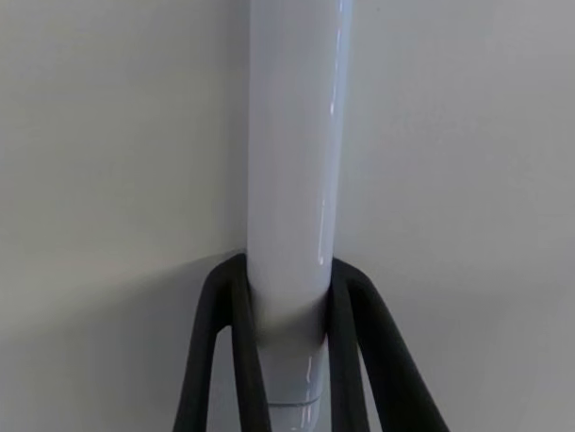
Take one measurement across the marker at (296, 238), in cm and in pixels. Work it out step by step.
Actual size ≈ 1.5 cm
Edge pixels: (247, 237), (332, 239)
Size in pixels = √((332 - 247)² + (239 - 237)²) = 85 px
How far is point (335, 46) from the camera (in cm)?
9.6
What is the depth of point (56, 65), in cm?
10.9
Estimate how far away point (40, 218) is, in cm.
12.3
